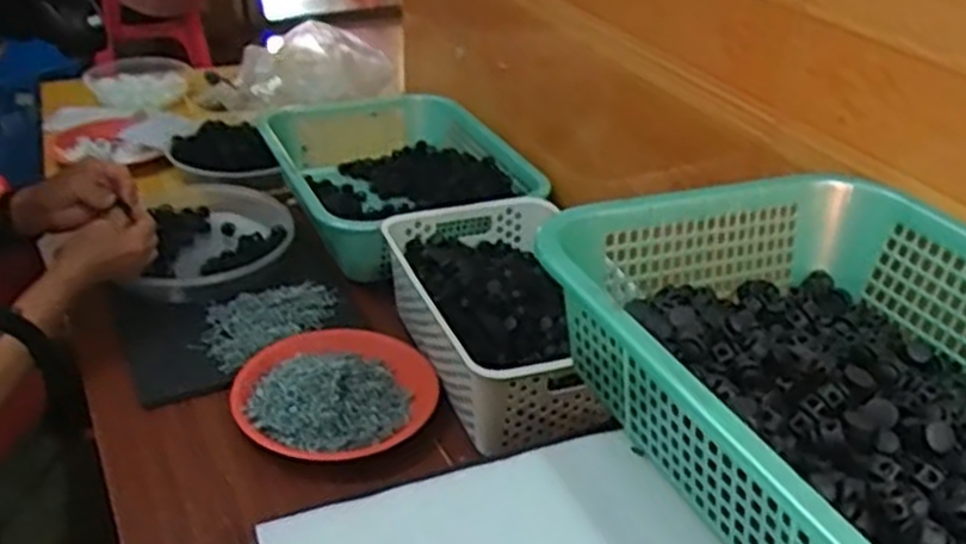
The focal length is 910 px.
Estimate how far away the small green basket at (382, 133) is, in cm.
123.5
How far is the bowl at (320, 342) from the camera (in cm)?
89.1
